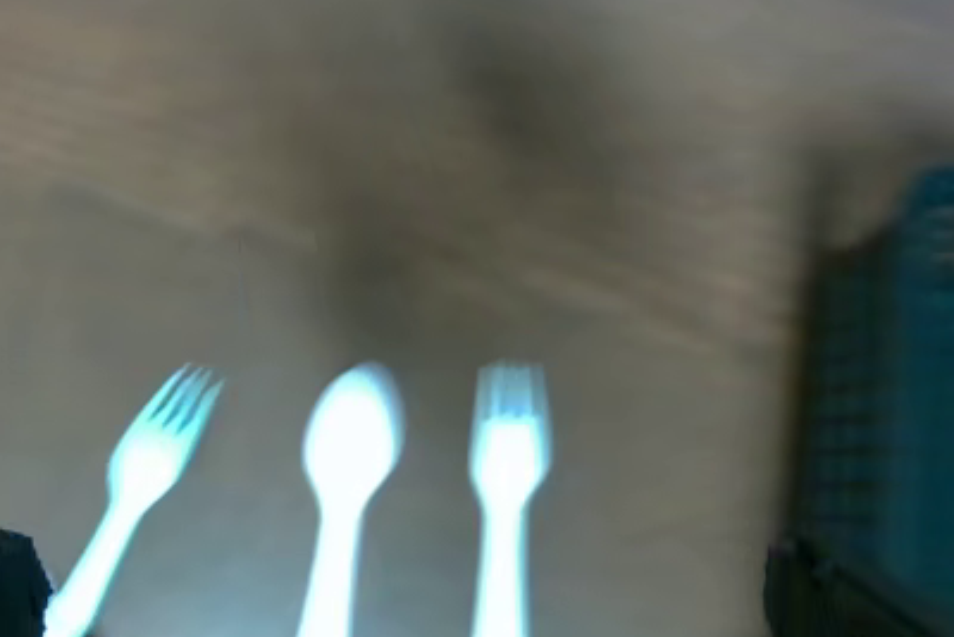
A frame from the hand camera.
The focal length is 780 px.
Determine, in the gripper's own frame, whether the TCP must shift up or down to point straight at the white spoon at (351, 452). You'd move down.
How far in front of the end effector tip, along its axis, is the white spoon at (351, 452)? 18cm more.
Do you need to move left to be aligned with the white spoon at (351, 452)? yes
